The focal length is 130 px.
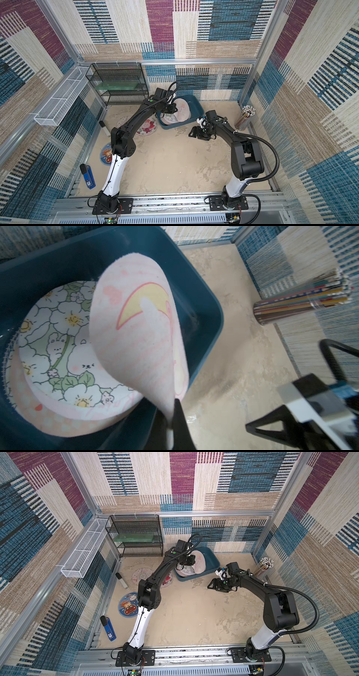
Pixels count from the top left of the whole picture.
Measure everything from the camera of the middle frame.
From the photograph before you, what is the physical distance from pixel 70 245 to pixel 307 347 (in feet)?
2.262

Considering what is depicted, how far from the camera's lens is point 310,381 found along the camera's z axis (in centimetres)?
16.0

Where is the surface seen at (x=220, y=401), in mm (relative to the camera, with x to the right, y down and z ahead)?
(104, 145, 294)

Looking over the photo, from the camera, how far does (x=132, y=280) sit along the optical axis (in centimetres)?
9.1

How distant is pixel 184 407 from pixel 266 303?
0.387m

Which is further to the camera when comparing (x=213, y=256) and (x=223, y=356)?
(x=213, y=256)

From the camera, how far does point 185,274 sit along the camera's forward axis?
0.260 metres

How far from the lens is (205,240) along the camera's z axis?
40.7 centimetres

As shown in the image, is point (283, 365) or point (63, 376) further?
point (283, 365)

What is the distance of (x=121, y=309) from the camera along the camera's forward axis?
0.279 ft

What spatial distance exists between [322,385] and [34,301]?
380 mm

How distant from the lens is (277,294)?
386 mm

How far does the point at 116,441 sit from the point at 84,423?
0.182 ft

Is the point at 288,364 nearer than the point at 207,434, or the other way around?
the point at 207,434

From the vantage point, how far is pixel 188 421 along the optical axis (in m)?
0.249

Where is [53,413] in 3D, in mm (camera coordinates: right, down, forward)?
(-148, 89, 152)

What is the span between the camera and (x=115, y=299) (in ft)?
0.279
